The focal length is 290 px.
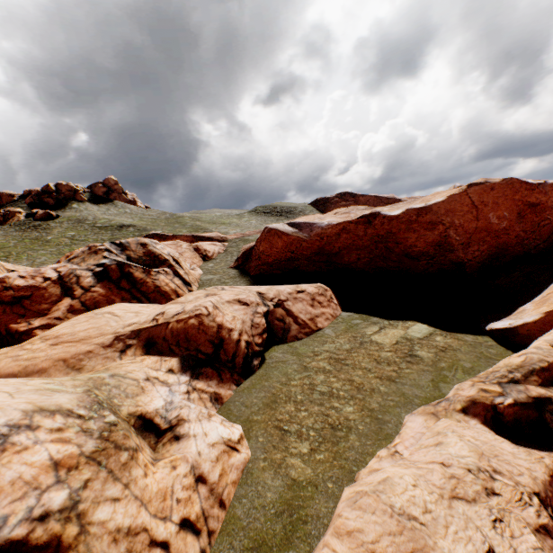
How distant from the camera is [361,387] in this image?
14.7 meters

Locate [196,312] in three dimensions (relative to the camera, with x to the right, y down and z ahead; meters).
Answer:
(-4.42, 2.00, 15.96)

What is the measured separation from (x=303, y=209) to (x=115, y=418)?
69013 millimetres

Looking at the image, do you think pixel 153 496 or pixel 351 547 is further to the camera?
pixel 153 496

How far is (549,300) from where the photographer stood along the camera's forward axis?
57.5 feet

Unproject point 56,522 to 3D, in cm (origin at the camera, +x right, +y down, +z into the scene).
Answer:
(-440, 493, 574)

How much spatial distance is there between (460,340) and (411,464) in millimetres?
12286

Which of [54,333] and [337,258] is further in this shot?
[337,258]

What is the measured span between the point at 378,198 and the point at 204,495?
73.1 metres

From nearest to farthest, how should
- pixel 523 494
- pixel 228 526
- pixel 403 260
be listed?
pixel 523 494 → pixel 228 526 → pixel 403 260

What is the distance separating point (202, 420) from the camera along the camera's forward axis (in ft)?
38.1

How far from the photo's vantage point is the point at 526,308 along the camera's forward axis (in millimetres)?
18598

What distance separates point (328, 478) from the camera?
33.5ft

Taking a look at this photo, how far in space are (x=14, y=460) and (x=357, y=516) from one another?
7870 millimetres

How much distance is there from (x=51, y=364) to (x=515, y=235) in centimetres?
3759

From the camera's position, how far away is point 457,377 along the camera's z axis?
1515cm

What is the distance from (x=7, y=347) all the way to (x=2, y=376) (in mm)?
4268

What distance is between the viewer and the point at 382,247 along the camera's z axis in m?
29.3

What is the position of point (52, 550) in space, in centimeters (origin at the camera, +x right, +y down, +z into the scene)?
(-428, 525, 549)

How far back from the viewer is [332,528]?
7148mm

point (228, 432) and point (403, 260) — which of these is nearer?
point (228, 432)

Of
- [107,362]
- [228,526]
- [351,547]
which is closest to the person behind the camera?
[351,547]

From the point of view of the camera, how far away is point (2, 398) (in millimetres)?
7306
